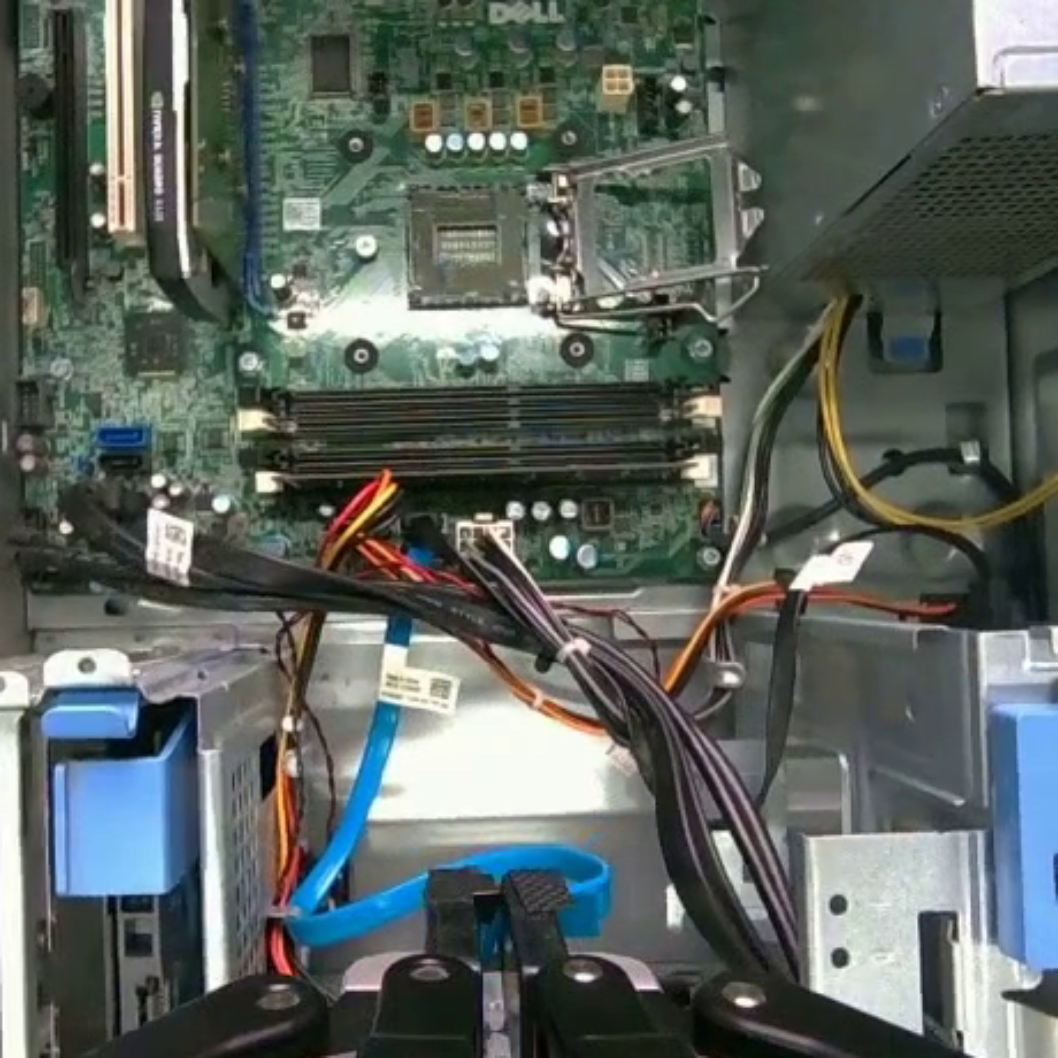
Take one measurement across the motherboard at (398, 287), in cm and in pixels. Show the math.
Real size ≈ 24.3 cm
Edges: (24, 282), (728, 293)
Apparent size = sqrt((728 - 24)^2 + (293 - 282)^2) = 704 px
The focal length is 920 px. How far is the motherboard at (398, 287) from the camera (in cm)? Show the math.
Distance = focal length * real size / apparent size = 920 * 24.3 / 704 = 31.8 cm
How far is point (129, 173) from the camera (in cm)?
30.7
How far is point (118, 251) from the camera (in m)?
0.319
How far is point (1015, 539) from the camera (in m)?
0.309
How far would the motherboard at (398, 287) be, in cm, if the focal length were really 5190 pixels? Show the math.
Distance = focal length * real size / apparent size = 5190 * 24.3 / 704 = 179.1 cm
